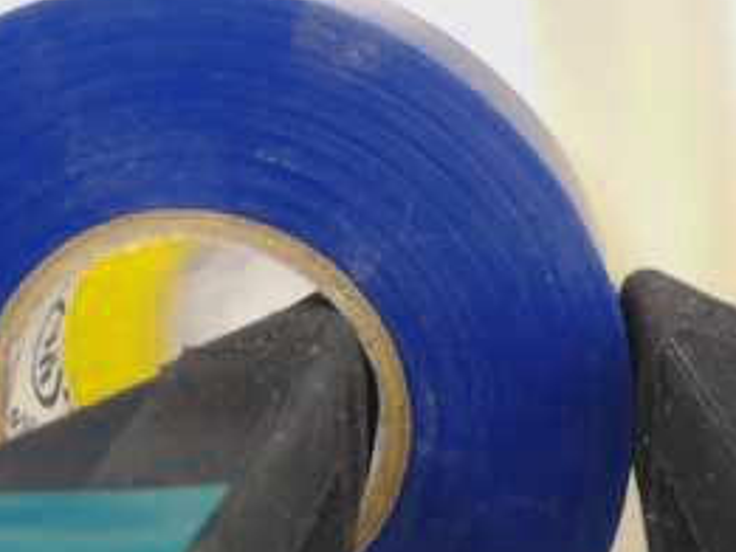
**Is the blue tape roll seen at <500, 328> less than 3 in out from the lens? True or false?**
False.

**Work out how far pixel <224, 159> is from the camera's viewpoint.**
5.4 in.

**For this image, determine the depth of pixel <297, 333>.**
5.5 in.

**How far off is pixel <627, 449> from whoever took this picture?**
5.6 in.

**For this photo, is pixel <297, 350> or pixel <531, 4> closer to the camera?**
Pixel <297, 350>.

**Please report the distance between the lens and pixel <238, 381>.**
5.1 in.

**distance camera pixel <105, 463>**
4.4 in.

